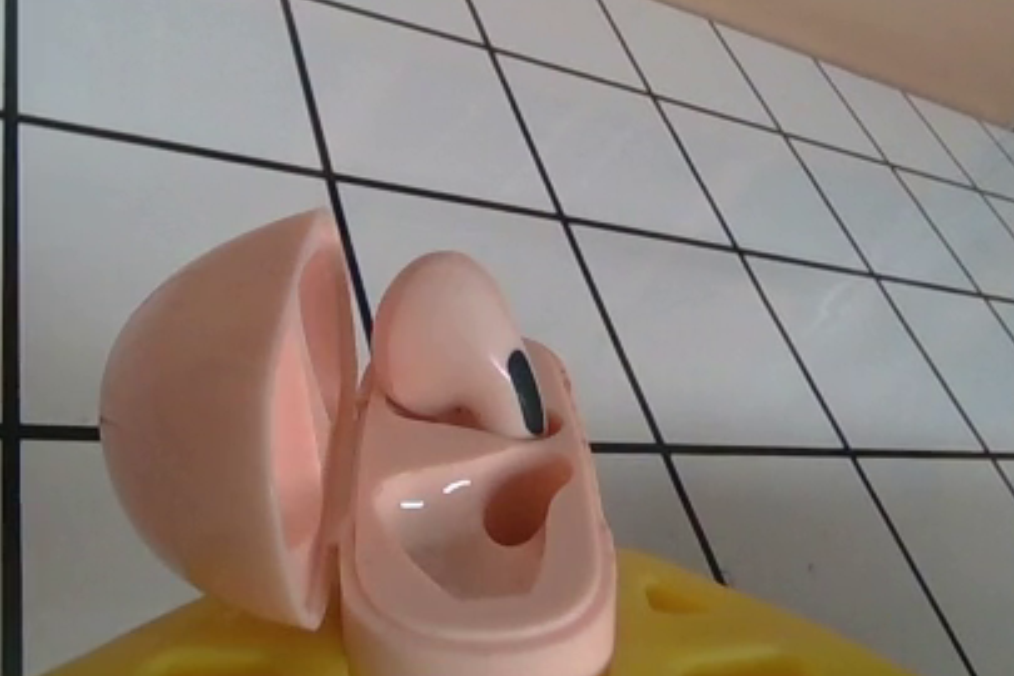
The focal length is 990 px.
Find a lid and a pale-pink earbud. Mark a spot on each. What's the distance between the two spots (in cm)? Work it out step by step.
Lid: pixel (231, 374), depth ≈ 6.7 cm
Pale-pink earbud: pixel (446, 344), depth ≈ 8.6 cm
Offset across the image ≈ 1.5 cm
Depth offset = 8.6 - 6.7 = 1.9 cm
Total distance = √(offset across the image² + depth offset²) = √(1.5² + 1.9²) = 2.4 cm
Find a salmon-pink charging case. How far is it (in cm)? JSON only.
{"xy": [431, 486], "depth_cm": 8.0}
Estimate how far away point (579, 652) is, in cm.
6.6
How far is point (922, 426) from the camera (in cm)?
41.8
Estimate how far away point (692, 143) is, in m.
0.48
